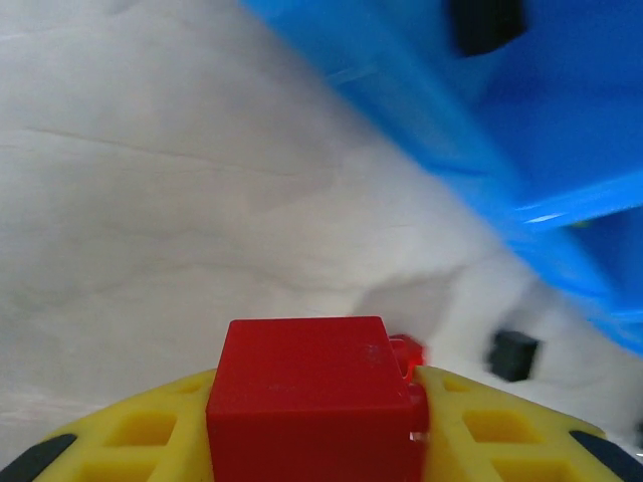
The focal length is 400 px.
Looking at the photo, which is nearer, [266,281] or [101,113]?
[101,113]

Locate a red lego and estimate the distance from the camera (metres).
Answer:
(311, 402), 0.073 metres

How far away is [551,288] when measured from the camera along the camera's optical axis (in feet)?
1.08

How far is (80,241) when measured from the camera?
0.14 m

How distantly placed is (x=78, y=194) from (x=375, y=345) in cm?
11.8

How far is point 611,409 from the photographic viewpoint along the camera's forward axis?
474mm

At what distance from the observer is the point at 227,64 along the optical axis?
0.16m

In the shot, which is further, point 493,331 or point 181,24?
point 493,331

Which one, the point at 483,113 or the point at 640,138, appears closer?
the point at 640,138

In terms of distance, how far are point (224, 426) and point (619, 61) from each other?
225 mm

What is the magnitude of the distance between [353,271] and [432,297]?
0.231ft

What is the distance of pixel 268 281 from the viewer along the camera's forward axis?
0.19 m

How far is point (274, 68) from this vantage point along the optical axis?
16.6 cm

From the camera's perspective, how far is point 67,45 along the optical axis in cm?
12.9

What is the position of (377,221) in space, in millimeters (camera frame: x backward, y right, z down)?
(-215, 33, -11)

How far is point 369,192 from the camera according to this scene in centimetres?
20.7

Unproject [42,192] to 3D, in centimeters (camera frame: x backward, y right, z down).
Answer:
(-13.5, -9.4, -1.7)

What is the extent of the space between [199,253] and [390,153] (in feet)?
0.36
